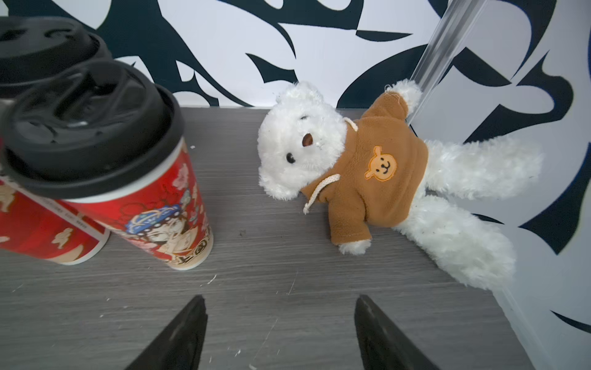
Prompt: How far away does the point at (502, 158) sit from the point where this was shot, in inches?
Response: around 8.8 inches

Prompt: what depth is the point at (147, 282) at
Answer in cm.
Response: around 23.1 centimeters

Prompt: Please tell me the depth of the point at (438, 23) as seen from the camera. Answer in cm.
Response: around 37.3 centimeters

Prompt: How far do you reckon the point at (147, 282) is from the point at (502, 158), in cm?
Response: around 40.9 centimeters

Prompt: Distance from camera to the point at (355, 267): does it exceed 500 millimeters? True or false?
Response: false

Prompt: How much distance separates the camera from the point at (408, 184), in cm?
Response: around 23.5 centimeters

